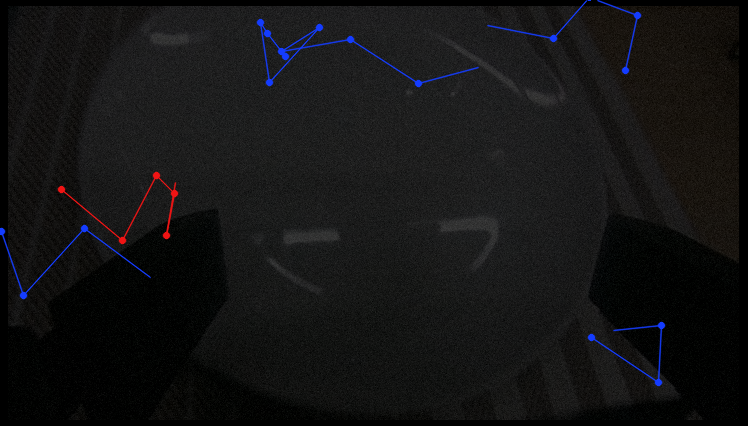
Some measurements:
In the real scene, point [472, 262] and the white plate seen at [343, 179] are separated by 63mm, point to point.
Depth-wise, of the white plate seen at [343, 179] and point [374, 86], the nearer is the white plate seen at [343, 179].
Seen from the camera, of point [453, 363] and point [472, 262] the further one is point [472, 262].
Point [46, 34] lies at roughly 164mm from the camera.
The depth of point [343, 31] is 189mm.
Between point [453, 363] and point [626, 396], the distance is 76mm.
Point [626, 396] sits 141mm from the camera.
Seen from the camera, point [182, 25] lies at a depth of 160mm.
